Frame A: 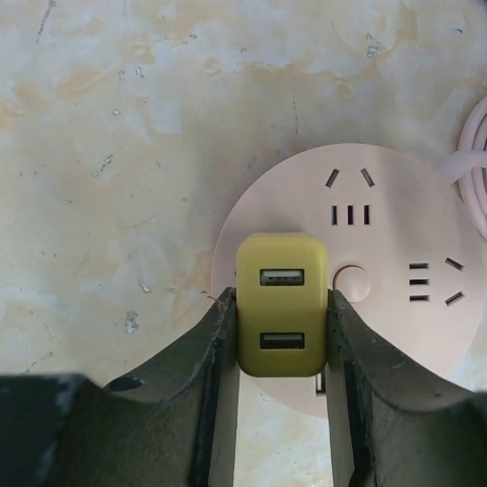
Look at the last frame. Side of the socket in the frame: right.
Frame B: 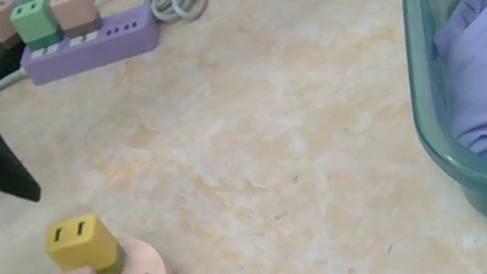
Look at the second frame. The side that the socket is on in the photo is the left.
